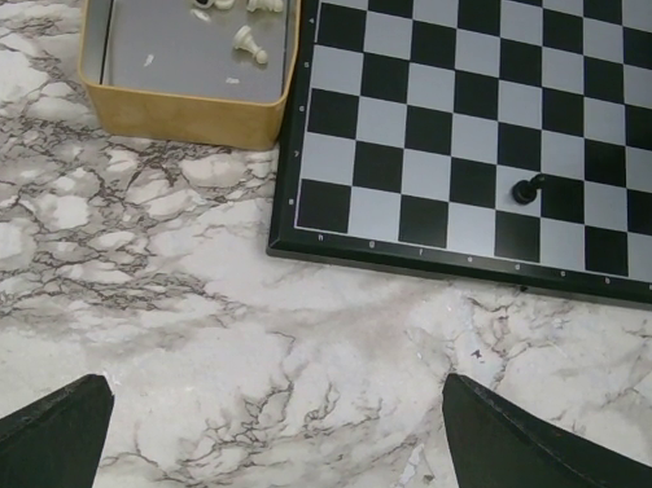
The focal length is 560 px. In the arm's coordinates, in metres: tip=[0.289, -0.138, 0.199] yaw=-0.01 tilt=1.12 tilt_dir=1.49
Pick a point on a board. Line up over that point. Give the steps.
Board: pixel (467, 95)
Spot straight below the gripper: (241, 424)
Error right in the picture ~ 0.144 m
Error up in the picture ~ 0.214 m
Picture right, in the arm's axes = (cos(yaw), sin(yaw)) = (cos(-0.01), sin(-0.01)) = (1.000, -0.010)
Picture up, in the arm's axes = (-sin(yaw), cos(yaw)) = (0.010, 1.000)
Move = error right * picture right + error up * picture up = 0.144 * (1.000, -0.010) + 0.214 * (0.010, 1.000) = (0.146, 0.213) m
New position = tip + move = (0.289, -0.138) + (0.146, 0.213) = (0.435, 0.075) m
Length of the move = sqrt(0.146**2 + 0.213**2) = 0.258 m
Already lined up (within 0.02 m)? 0.258 >= 0.02, so no
